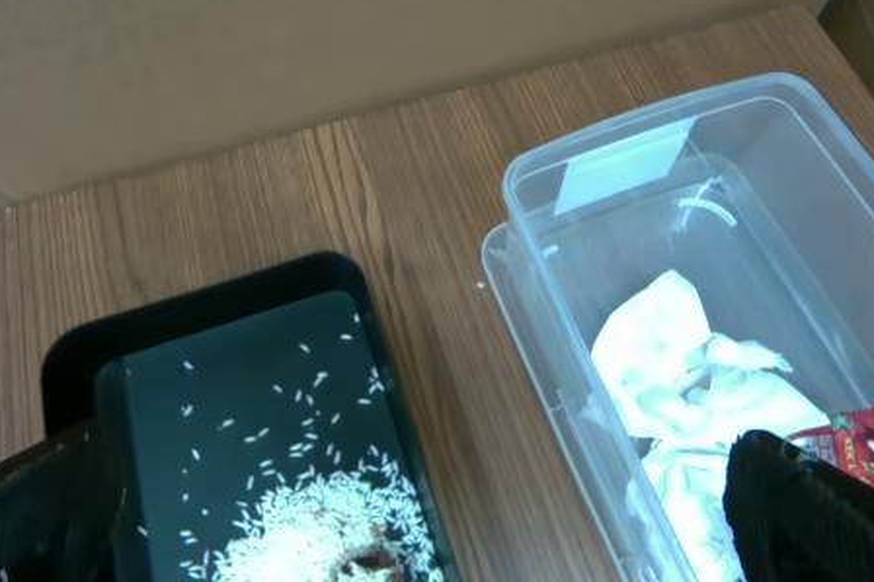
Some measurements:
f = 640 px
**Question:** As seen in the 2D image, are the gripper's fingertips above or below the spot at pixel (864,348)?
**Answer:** below

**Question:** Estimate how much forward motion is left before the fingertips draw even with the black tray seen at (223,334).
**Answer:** 10.2 inches

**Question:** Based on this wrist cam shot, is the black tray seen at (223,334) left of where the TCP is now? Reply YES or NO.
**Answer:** YES

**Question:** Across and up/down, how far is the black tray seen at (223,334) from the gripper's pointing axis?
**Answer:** left by 5.1 inches, down by 6.4 inches

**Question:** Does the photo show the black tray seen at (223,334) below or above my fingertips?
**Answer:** above

